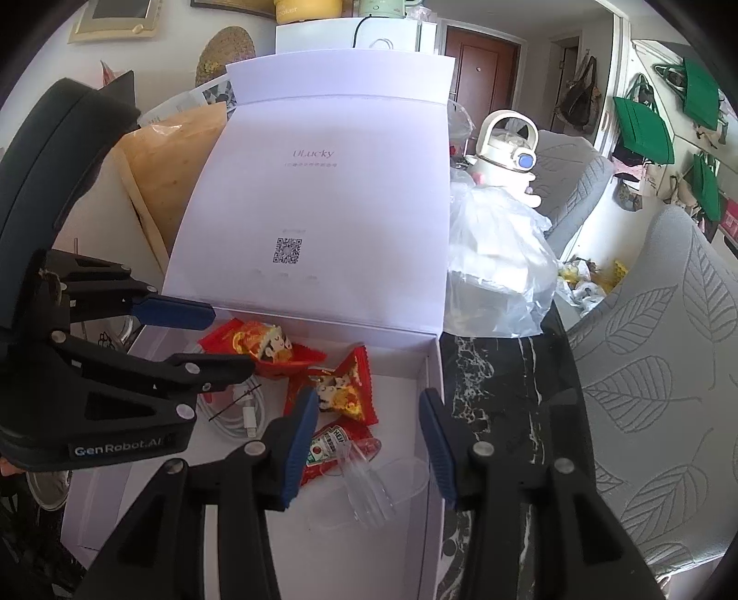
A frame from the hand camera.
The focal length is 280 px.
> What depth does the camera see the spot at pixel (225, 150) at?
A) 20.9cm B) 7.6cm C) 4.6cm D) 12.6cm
A
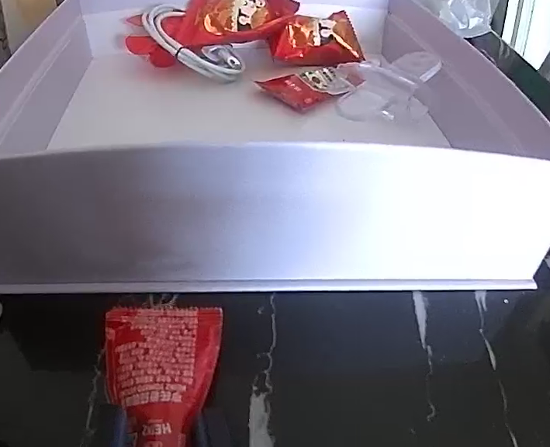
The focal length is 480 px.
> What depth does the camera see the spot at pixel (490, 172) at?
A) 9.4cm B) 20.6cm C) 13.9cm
C
